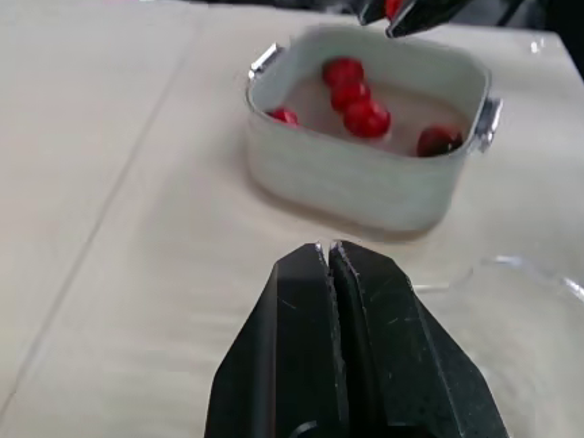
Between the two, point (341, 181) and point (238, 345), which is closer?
point (238, 345)

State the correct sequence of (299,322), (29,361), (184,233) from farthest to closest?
1. (184,233)
2. (29,361)
3. (299,322)

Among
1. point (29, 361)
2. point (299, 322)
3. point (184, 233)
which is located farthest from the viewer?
point (184, 233)

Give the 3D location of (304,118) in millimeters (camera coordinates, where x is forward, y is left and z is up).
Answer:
(391, -10, 74)

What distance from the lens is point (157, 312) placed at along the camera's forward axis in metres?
0.305

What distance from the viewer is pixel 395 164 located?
0.299 metres

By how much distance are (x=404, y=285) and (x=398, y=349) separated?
14 mm

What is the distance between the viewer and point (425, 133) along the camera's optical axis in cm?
36.1

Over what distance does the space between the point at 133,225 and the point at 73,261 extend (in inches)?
1.77

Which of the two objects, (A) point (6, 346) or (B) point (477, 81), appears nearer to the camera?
(A) point (6, 346)

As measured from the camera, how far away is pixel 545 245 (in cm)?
36.2

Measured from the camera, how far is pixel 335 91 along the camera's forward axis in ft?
1.280

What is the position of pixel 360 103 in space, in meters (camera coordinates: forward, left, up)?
(0.374, -0.048, 0.081)

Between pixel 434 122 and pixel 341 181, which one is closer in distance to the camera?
pixel 341 181

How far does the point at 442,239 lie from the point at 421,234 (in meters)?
0.015

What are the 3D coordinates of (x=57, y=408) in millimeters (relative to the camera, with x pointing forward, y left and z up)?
(261, 117, -95)

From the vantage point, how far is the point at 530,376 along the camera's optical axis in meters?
0.288

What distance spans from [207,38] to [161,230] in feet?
0.898

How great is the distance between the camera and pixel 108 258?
1.090 ft

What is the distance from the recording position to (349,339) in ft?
0.221

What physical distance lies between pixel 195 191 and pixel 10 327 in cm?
14.8

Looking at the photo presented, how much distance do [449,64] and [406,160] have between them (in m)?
0.143

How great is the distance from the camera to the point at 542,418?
272mm
